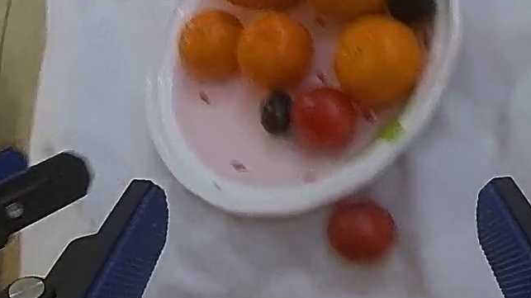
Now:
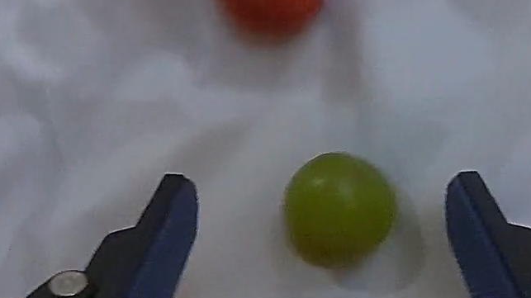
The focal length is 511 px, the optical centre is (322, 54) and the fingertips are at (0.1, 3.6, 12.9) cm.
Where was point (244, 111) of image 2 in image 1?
out of view
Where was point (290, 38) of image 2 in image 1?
[376, 262]
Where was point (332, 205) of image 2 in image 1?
out of view
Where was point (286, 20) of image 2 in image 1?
[373, 252]
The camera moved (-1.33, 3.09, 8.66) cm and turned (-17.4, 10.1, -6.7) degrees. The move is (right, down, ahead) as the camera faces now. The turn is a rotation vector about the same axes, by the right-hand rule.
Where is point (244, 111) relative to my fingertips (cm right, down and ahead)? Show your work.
Same point in image 1: out of view, so can't triangulate
Depth ≈ 16.3 cm
Right of the camera = (x − centre x) × depth ÷ focal length = (244 − 322) × 16.3 ÷ 511 = -2.5 cm
Down from the camera = (y − centre y) × depth ÷ focal length = (111 − 54) × 16.3 ÷ 511 = 1.8 cm
Offset = (right, down, depth) − fingertips = (-2.5, 1.8, 16.3) − (0.1, 3.6, 12.9) = (-2.6, -1.8, 3.4) cm
Between the fingers? no
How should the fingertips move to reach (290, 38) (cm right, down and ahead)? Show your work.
Same point in image 1: (376, 262)
Lens distortion: too large to triangulate
Depth ≈ 16.3 cm
Right of the camera = (x − centre x) × depth ÷ focal length = (290 − 322) × 16.3 ÷ 511 = -1.0 cm
Down from the camera = (y − centre y) × depth ÷ focal length = (38 − 54) × 16.3 ÷ 511 = -0.5 cm
Offset = (right, down, depth) − fingertips = (-1.0, -0.5, 16.3) − (0.1, 3.6, 12.9) = (-1.1, -4.1, 3.4) cm
Between the fingers? no
